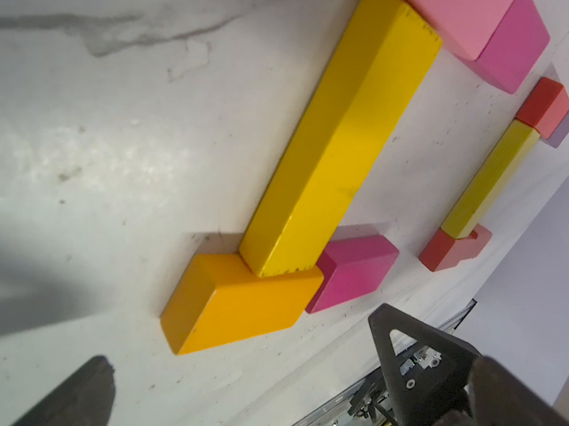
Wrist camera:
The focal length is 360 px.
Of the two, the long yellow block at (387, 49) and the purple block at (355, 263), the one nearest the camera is the long yellow block.
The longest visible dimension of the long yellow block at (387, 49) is 9 cm.
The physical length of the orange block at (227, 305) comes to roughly 6 cm.
